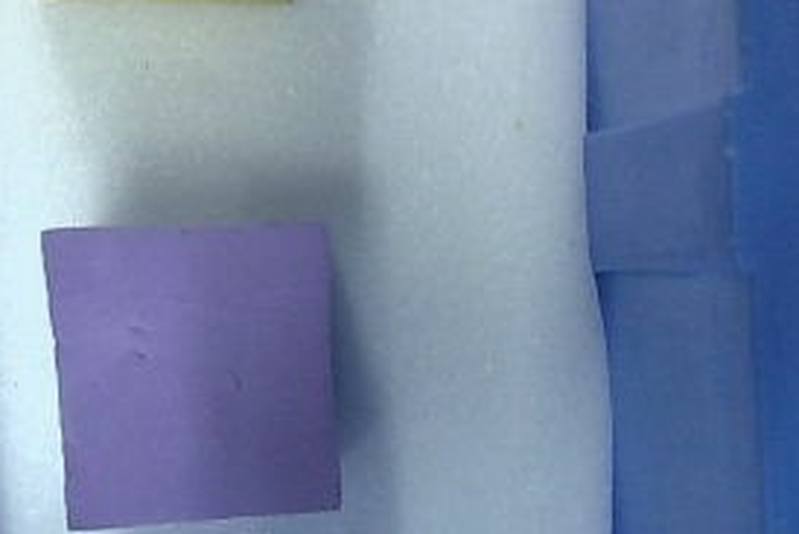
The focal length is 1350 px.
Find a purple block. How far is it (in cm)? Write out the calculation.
Position in the image: (196, 383)
Opposite edges: (185, 229), (199, 518)
Size in the image = √((199 − 185)² + (518 − 229)²) = 289 px
True size ≈ 5.9 cm
Depth = focal length × true size / size in the image = 1350 × 5.9 / 289 = 27.6 cm
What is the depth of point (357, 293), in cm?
32.9
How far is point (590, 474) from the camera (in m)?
0.33
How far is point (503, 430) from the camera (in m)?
0.33
